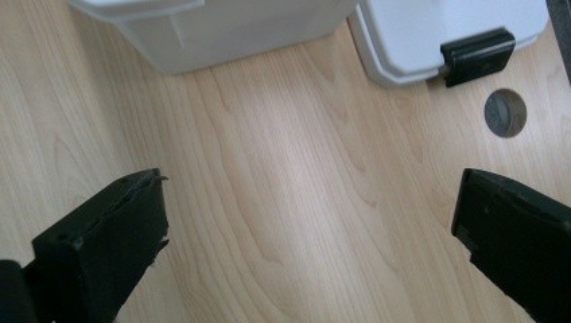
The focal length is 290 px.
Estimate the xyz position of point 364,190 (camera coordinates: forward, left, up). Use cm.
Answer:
(25.8, -7.0, -2.6)

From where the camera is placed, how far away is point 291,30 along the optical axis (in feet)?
0.688

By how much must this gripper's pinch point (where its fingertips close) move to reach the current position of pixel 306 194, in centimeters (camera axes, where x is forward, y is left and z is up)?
(13.6, -0.9, -2.2)

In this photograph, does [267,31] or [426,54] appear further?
[426,54]

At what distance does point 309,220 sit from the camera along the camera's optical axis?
0.248 metres

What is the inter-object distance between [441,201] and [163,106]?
0.841 ft

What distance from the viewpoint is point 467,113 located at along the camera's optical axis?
0.912 ft

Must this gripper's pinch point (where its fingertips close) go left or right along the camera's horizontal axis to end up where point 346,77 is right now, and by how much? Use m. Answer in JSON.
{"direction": "right", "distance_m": 0.045}

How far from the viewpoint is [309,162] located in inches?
9.80

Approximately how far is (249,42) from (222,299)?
19.9cm

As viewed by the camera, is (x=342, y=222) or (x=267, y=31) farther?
(x=342, y=222)

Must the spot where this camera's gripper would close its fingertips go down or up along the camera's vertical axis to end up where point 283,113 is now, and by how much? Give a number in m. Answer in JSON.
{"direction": "up", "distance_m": 0.046}

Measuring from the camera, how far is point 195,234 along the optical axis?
231 mm

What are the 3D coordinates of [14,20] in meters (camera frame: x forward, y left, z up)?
(0.213, 0.197, 0.102)

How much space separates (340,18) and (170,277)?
0.776ft

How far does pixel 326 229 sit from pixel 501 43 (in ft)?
0.713

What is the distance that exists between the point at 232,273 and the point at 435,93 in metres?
0.242

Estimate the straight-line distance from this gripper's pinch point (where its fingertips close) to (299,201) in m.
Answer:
0.137

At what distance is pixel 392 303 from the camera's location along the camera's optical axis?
0.261m

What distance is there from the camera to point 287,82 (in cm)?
24.7

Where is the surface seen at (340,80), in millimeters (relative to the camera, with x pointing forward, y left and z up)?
(255, -48, 71)

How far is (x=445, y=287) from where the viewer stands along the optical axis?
270 mm

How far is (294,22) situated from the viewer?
197 millimetres

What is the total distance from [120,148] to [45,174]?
55 mm

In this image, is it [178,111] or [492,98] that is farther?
[492,98]
